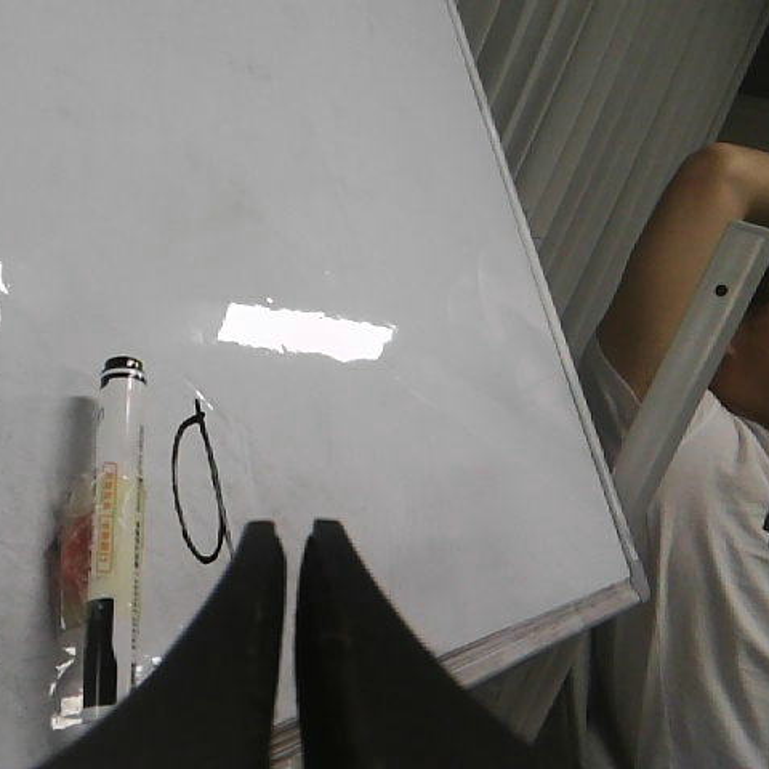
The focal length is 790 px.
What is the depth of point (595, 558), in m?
0.591
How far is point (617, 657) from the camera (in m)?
0.885
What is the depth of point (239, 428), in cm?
31.9
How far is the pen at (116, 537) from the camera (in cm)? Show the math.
Actual size ≈ 1.5 cm
Endpoints: (92, 536), (141, 539)
Apparent size = sqrt((141 - 92)^2 + (539 - 536)^2) = 49 px
Distance = focal length * actual size / apparent size = 790 * 1.5 / 49 = 24.2 cm
